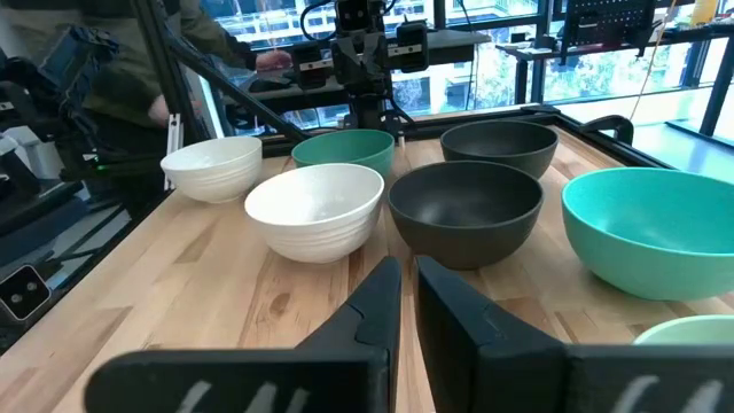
Operator: Suppose you drive the end effector forward by 60 cm. Would you still come up short of the teal bowl located at [648, 216]? Answer yes or no.
Robot: no
Operator: What's the spacing between the jaw tips and the white bowl located at [312, 208]? Reply in plain English.
Robot: Looks like 38.0 cm.
Operator: Does the teal bowl located at [648, 216] lie left or right of the jaws? Reply in plain English.
Robot: For the teal bowl located at [648, 216], it's right.
